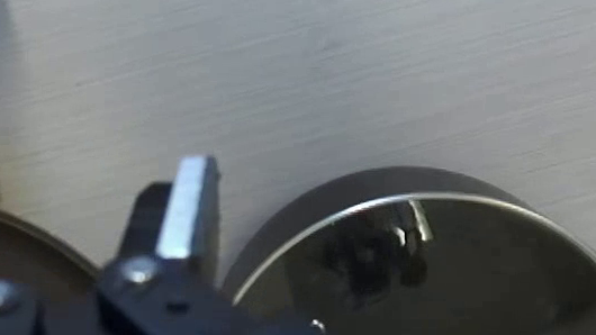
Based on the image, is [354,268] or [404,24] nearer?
[354,268]

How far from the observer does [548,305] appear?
18.09 inches

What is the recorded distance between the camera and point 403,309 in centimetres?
46.1

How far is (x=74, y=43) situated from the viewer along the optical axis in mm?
525

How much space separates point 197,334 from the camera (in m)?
0.10

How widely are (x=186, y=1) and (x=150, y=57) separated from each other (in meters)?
0.04

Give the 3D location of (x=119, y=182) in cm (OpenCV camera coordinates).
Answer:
(-11.8, 1.0, 54.5)

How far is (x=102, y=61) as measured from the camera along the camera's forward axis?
1.733ft

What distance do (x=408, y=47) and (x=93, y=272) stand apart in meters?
0.24

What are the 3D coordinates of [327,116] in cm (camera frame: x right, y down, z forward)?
(2.0, -3.4, 54.4)

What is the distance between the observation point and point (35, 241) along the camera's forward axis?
48.2cm

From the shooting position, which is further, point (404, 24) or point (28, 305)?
point (404, 24)

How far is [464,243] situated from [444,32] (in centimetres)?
15.7

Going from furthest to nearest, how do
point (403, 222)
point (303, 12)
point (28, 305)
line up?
point (303, 12), point (403, 222), point (28, 305)

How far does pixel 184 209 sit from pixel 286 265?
316 mm

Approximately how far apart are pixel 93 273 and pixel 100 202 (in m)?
0.09

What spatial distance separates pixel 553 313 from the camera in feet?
1.51

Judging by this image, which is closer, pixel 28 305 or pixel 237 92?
pixel 28 305

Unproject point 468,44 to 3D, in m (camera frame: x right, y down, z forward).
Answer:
(0.112, -0.081, 0.539)

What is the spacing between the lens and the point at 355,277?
1.491ft

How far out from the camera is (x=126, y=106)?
1.756ft

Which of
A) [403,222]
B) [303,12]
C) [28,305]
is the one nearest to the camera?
[28,305]

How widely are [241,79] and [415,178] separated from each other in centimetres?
13.3
